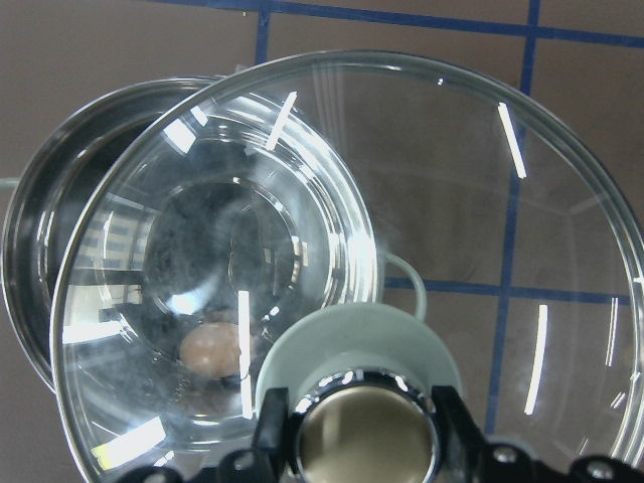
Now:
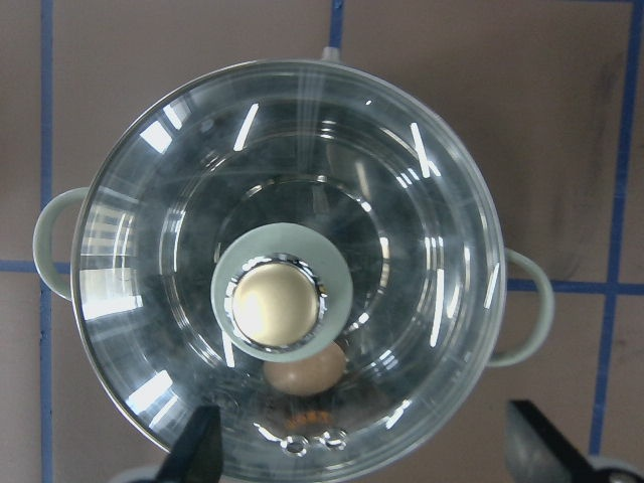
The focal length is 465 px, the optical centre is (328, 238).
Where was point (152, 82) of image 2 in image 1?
[90, 88]
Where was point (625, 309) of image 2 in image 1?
[516, 310]
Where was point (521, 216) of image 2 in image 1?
[425, 224]
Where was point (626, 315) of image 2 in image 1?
[517, 315]
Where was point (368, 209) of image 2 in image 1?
[282, 213]
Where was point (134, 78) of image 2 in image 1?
[73, 84]
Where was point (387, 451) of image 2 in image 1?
hidden
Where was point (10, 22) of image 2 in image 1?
out of view
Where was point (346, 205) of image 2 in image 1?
[262, 208]
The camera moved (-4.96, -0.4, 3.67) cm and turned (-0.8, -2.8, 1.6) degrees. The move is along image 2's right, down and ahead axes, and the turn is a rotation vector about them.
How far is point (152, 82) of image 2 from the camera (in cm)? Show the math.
In image 1: (90, 88)
Lens distortion: small
With the camera's turn undone = (90, 88) rotated by (0.8, 2.8, -1.6) degrees = (113, 91)
Disparity in x = 113 - 152 = -39 px
Pixels from centre = 113 - 328 = -215 px
Depth = (focal length * move right - pixels from centre * move ahead) / disparity = (465 * (-4.96) - (-215) * 3.67) / (-39) = (-2306.4 - (-789.05)) / (-39) = -1517.35 / (-39) = 38.9 cm
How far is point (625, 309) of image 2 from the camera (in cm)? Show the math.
In image 1: (516, 310)
Lens distortion: small
With the camera's turn undone = (516, 310) rotated by (0.8, 2.8, -1.6) degrees = (544, 299)
Disparity in x = 544 - 625 = -81 px
Pixels from centre = 544 - 328 = 216 px
Depth = (focal length * move right - pixels from centre * move ahead) / disparity = (465 * (-4.96) - 216 * 3.67) / (-81) = (-2306.4 - 792.72) / (-81) = -3099.12 / (-81) = 38.3 cm
